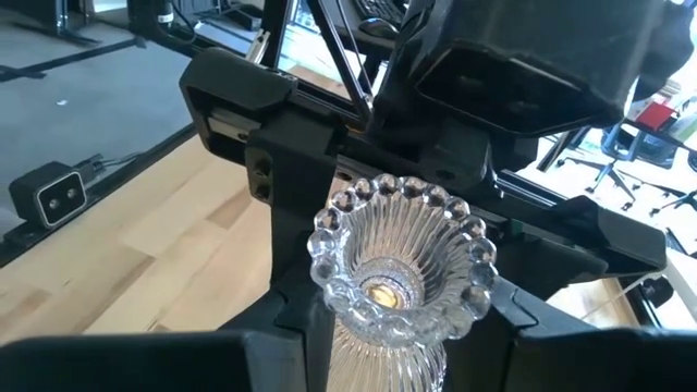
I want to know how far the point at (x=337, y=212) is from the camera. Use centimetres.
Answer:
It's 7.1 cm away.
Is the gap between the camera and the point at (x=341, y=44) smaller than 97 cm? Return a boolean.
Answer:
true
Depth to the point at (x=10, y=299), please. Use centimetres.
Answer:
The camera is 27.9 cm from the point at (x=10, y=299).
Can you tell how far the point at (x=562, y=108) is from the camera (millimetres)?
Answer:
Estimated at 94 mm.
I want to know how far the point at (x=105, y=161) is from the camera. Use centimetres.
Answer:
Estimated at 38.5 cm.
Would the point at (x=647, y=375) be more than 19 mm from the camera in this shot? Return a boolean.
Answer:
true
